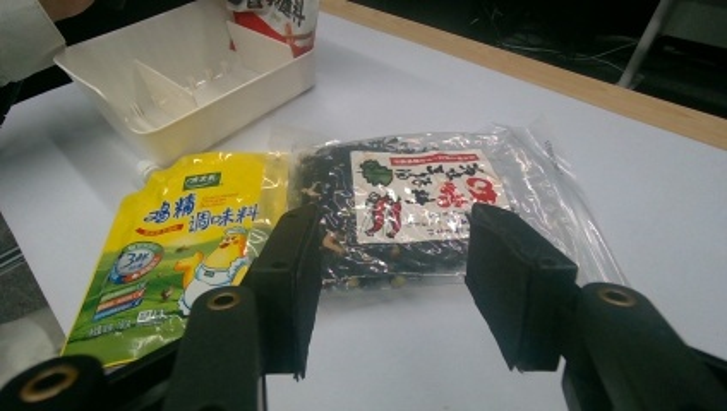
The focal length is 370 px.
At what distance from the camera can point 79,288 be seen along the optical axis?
0.952 ft

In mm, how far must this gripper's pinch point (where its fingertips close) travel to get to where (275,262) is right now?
48

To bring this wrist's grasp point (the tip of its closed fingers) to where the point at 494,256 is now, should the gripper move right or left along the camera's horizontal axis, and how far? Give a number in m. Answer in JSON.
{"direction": "right", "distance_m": 0.021}

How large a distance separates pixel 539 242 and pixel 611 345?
27mm

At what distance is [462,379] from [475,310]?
4.8 centimetres

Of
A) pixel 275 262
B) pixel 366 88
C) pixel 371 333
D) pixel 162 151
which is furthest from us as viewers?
pixel 366 88

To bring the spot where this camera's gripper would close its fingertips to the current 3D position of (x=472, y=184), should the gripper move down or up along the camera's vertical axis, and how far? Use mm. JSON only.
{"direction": "up", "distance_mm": 24}

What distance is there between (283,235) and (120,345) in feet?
0.726

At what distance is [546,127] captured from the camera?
383mm

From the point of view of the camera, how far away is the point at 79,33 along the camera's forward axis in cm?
47.4

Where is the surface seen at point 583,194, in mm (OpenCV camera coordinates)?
(194, -10, 326)

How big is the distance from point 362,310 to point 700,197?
0.304 m

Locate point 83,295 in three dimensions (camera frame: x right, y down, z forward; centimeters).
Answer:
(-21.6, 7.0, 28.6)

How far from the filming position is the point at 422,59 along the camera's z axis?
0.499 metres

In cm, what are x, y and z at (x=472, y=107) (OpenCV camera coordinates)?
(12.4, -11.1, 42.0)

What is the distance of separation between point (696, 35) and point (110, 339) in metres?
1.880

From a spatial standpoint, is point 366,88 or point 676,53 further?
point 676,53

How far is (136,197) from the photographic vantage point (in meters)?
0.336

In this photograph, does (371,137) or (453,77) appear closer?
(371,137)

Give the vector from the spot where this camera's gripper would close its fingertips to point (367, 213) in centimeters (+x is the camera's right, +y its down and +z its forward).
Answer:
(-0.5, -0.1, 17.5)

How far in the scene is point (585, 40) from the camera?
172.4 cm

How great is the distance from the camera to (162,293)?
257 millimetres

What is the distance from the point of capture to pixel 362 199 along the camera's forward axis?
296 mm

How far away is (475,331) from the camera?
251mm

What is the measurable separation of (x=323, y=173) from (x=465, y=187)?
120 mm

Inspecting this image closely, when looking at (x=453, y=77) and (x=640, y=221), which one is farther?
(x=453, y=77)

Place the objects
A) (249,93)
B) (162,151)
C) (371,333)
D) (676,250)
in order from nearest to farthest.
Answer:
(371,333)
(676,250)
(162,151)
(249,93)
